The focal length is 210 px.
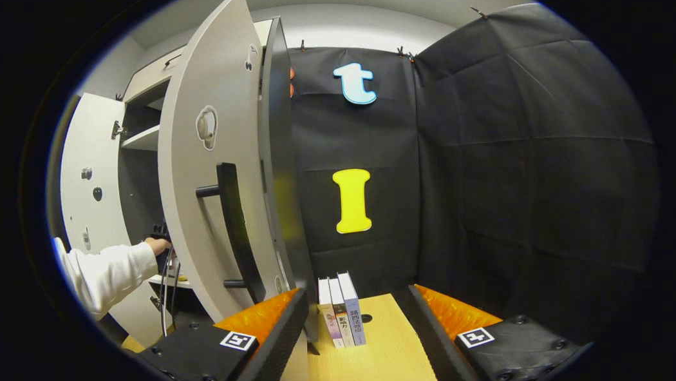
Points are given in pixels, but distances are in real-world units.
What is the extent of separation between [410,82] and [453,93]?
0.337 m

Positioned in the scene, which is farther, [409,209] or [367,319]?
[409,209]

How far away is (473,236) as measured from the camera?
0.667m

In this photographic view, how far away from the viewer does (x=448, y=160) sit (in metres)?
0.791

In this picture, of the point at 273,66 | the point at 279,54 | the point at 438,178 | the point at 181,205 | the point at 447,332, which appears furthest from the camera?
the point at 438,178

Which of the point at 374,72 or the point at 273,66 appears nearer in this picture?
the point at 273,66

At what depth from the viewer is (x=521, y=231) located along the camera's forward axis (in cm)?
45.8

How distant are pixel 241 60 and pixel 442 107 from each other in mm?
853

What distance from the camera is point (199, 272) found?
5.00 inches

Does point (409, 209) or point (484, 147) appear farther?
point (409, 209)

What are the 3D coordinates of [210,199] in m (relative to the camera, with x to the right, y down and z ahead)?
(-0.123, 0.008, 0.172)

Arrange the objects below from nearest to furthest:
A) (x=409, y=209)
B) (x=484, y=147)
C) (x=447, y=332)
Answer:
(x=447, y=332) → (x=484, y=147) → (x=409, y=209)

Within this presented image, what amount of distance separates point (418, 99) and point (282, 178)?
0.893 meters

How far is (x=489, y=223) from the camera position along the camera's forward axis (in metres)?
0.593

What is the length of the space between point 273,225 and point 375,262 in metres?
0.773

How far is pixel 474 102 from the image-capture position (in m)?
0.605

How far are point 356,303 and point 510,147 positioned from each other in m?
0.717

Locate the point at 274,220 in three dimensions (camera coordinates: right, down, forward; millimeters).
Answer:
(-119, 61, 370)

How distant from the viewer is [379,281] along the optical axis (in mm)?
1001

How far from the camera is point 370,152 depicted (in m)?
0.936

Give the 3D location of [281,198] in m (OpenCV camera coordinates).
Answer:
(-0.117, 0.019, 0.416)

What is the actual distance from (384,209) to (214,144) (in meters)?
0.871

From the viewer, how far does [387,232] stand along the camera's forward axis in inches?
38.59
